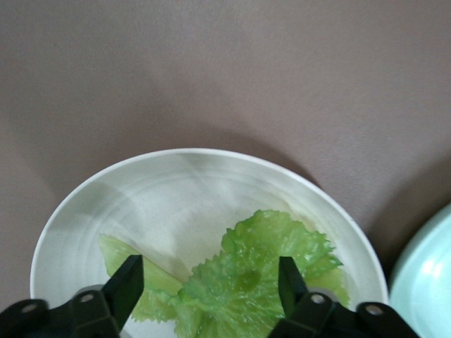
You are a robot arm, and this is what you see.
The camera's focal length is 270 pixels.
in the picture, is the plate @ (176, 190) down or up relative to the lettuce @ (246, 289)? Format: JSON
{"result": "up"}
Across the image, toward the plate @ (176, 190), which way does the lettuce @ (246, 289) need to go? Left or right? Format: JSON
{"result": "left"}
